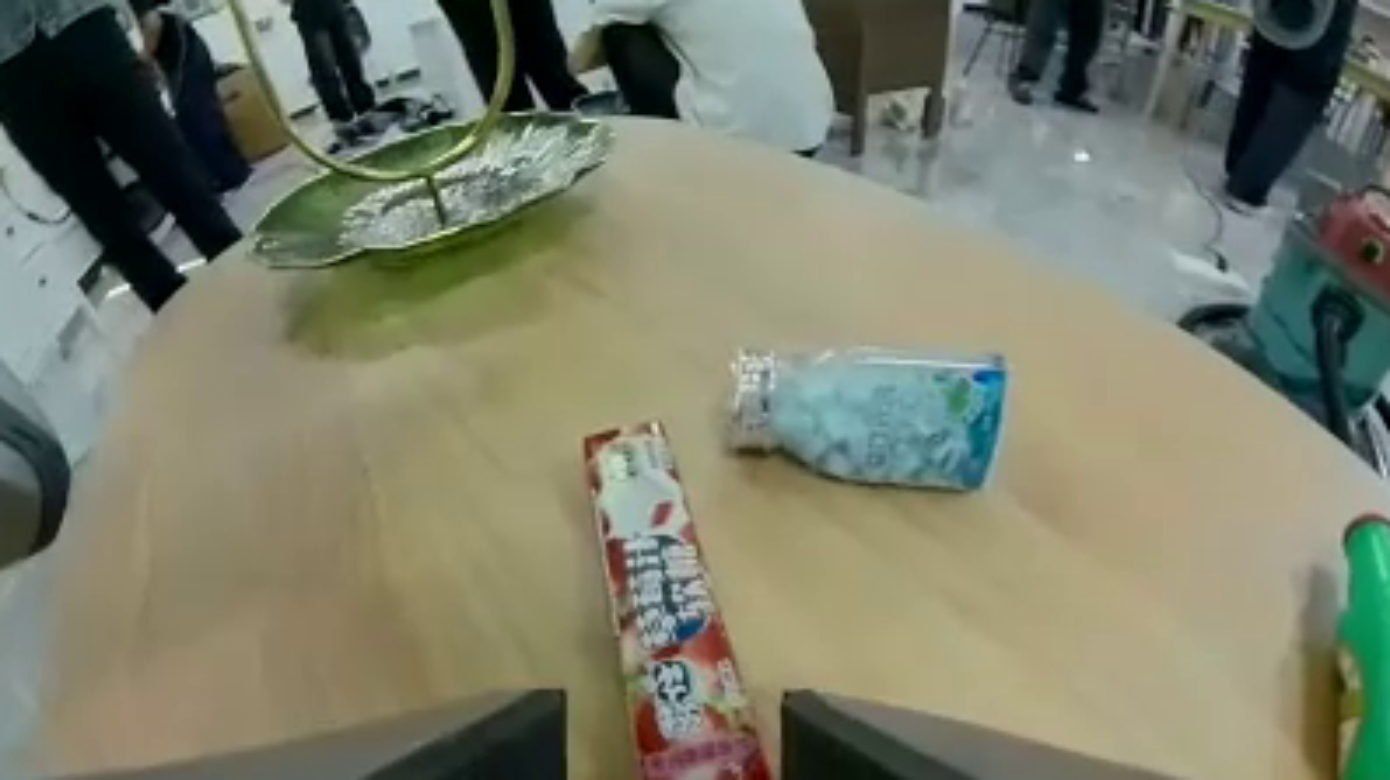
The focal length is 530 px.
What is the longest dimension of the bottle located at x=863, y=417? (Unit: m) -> Roughly 0.08 m
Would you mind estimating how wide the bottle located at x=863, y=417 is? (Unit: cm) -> Roughly 4 cm
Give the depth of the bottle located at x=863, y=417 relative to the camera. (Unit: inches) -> Roughly 6 in
